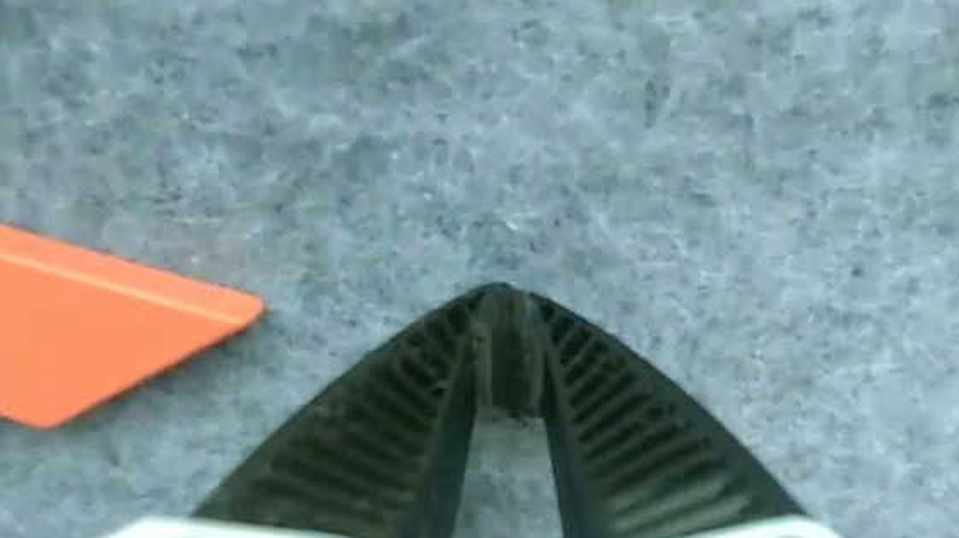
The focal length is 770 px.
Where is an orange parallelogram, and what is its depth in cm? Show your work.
Position in the image: (94, 321)
Edge pixels: (92, 407), (133, 261)
Span in pixels = sqrt((133 - 92)^2 + (407 - 261)^2) = 152 px
Physical span ≈ 2.1 cm
Distance from the camera = focal length * physical span / span in pixels = 770 * 2.1 / 152 = 10.6 cm
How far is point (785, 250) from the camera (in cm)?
11.5
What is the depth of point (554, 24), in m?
0.11
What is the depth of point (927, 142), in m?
0.11
